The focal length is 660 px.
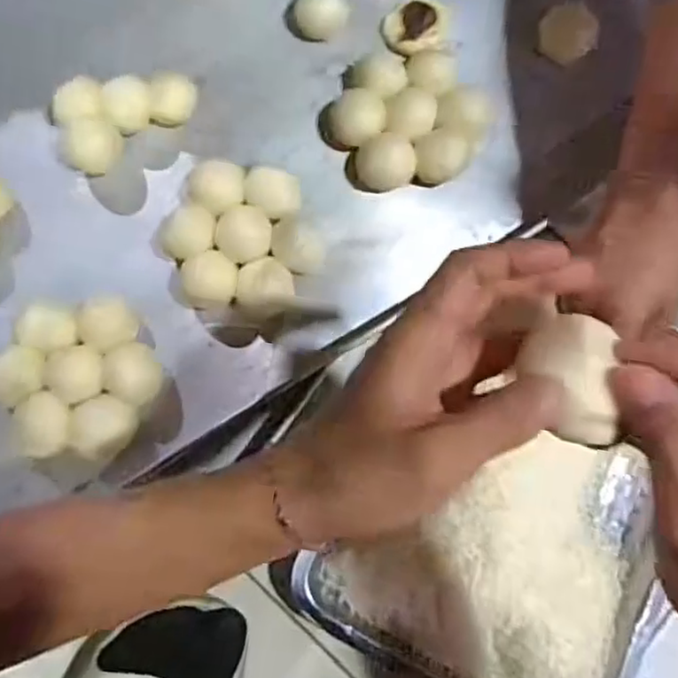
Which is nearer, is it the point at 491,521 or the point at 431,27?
the point at 491,521

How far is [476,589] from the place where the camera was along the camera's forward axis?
0.480 meters

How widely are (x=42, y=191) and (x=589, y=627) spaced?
0.525 m

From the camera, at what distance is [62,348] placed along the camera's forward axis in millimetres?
476

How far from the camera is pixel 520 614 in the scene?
487 mm

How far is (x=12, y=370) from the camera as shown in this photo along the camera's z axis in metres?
0.452

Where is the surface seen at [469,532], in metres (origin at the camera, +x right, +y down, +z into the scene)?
(0.091, 0.135, 0.476)

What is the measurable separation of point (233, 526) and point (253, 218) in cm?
27.7

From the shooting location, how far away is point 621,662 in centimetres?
50.6

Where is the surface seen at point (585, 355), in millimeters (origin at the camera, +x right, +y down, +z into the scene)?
(96, 6, 262)

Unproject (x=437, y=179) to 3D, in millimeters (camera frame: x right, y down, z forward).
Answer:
(75, -122, 499)

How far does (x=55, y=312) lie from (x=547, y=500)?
1.250 feet

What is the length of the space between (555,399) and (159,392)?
30.7 centimetres

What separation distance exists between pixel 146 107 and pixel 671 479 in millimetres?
449

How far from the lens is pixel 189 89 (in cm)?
52.0

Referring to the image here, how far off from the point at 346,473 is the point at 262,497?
0.034 metres

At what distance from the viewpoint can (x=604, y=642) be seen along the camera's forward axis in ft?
1.655

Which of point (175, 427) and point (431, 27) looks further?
point (431, 27)

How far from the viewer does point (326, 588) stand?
0.537m

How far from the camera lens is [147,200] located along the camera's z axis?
518mm
